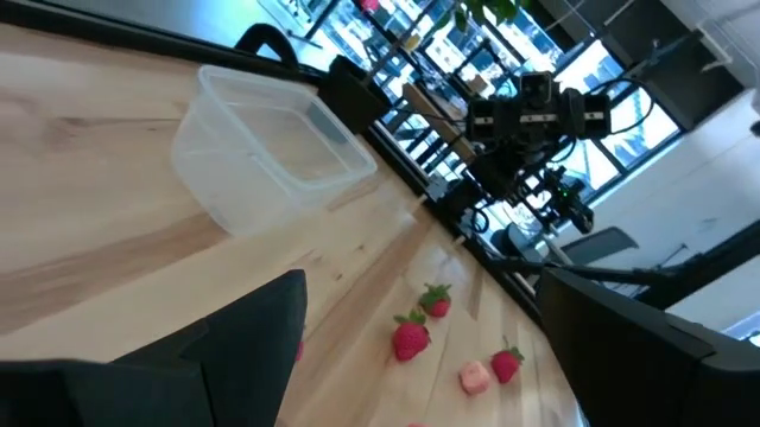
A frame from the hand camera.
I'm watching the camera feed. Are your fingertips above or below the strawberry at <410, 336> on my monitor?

above

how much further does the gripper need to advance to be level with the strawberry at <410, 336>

approx. 0.202 m

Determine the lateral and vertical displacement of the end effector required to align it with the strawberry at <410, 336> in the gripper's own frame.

0.014 m right, then 0.170 m down

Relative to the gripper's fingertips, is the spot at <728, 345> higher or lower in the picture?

lower

